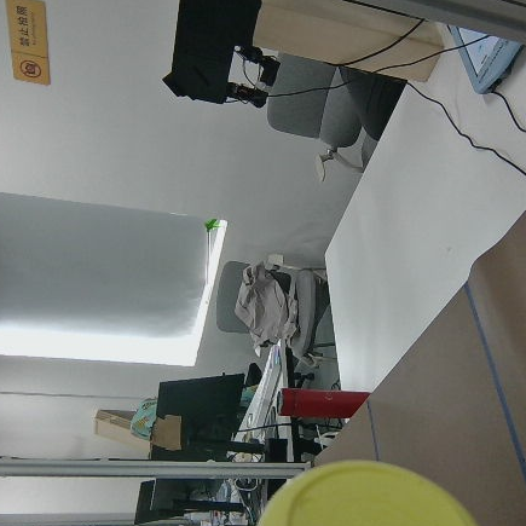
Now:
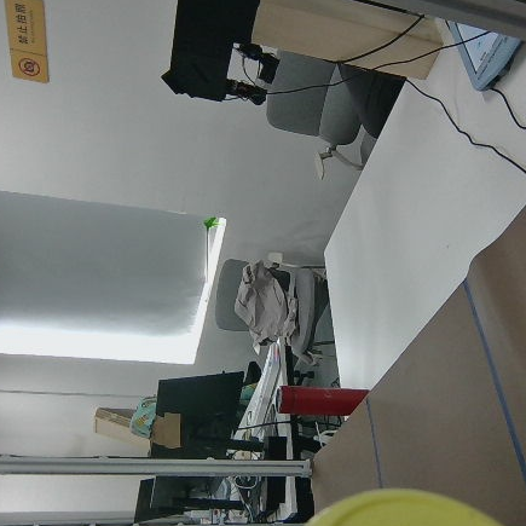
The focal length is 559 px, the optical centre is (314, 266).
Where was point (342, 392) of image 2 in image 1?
[343, 394]
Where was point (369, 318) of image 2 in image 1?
[370, 320]
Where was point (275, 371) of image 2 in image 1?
[275, 373]
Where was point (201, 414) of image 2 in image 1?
[201, 416]
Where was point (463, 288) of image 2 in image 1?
[464, 291]
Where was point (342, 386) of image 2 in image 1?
[343, 388]
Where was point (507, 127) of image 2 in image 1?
[508, 130]
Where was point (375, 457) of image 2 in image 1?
[376, 460]
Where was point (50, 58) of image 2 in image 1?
[51, 61]
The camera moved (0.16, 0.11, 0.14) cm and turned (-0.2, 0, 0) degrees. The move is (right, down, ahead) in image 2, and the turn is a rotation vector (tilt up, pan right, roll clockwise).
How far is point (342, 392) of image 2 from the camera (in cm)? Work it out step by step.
Match in image 1: (343, 394)
Lens distortion: small
Without the rotation = (343, 394) rotated by (0.2, 0, 0) degrees = (343, 392)
Disparity in x = 343 - 342 = 1 px, too small to triangulate
Estimated depth ~ 132.1 cm
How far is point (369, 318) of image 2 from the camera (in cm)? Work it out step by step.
Match in image 1: (370, 320)
Lens distortion: small
Without the rotation = (370, 320) rotated by (0.2, 0, 0) degrees = (370, 318)
Disparity in x = 370 - 369 = 1 px, too small to triangulate
Estimated depth ~ 141.0 cm
